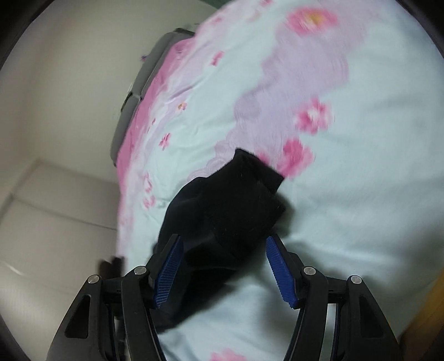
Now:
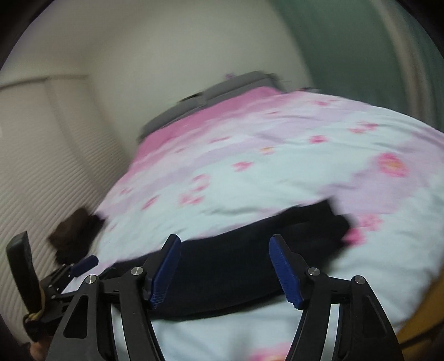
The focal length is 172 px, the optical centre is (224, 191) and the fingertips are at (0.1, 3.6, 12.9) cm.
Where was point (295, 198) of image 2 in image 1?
[212, 142]
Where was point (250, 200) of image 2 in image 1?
[178, 173]
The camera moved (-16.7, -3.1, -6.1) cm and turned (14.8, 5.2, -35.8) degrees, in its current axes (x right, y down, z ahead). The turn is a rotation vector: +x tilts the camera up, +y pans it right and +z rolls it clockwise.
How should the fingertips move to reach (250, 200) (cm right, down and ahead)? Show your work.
Same point in image 1: (178, 173)
Lens distortion: small
With the camera's turn undone = (178, 173) rotated by (-14.8, -5.2, 35.8) degrees = (169, 186)
Disparity in x = 169 − 250 = -81 px
Pixels from centre = 169 − 224 = -55 px
Depth = (focal length × move right − pixels from centre × move ahead) ÷ disparity = (172 × (-16.7) − (-55) × (-6.1)) ÷ (-81) = (-2872.4 − 335.5) ÷ (-81) = -3207.9 ÷ (-81) = 39.6 cm
Right of the camera ≈ 6.2 cm
Down from the camera ≈ 2.0 cm
From the fingertips = (right, down, depth) − fingertips = (6.2, 2.0, 39.6) − (0.1, 3.6, 12.9) = (6.1, -1.6, 26.7) cm
Between the fingers? no
